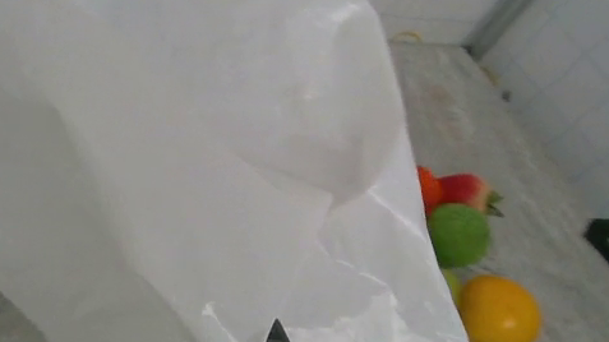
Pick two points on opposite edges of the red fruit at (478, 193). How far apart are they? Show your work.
Real size ≈ 6.9 cm
Opposite edges: (441, 184), (499, 199)
Apparent size = sqrt((499 - 441)^2 + (199 - 184)^2) = 60 px
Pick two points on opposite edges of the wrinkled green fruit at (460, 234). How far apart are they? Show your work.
Real size ≈ 5.7 cm
Opposite edges: (453, 205), (468, 264)
Apparent size = sqrt((468 - 453)^2 + (264 - 205)^2) = 61 px
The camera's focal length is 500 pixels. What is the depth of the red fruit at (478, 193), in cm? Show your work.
Distance from the camera = focal length * real size / apparent size = 500 * 6.9 / 60 = 57.5 cm
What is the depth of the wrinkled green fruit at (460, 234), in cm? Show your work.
Distance from the camera = focal length * real size / apparent size = 500 * 5.7 / 61 = 46.7 cm
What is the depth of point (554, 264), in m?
0.638
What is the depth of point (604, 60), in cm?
76.0
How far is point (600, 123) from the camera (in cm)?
76.8
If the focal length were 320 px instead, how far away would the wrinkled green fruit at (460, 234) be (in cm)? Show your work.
Distance from the camera = focal length * real size / apparent size = 320 * 5.7 / 61 = 29.9 cm
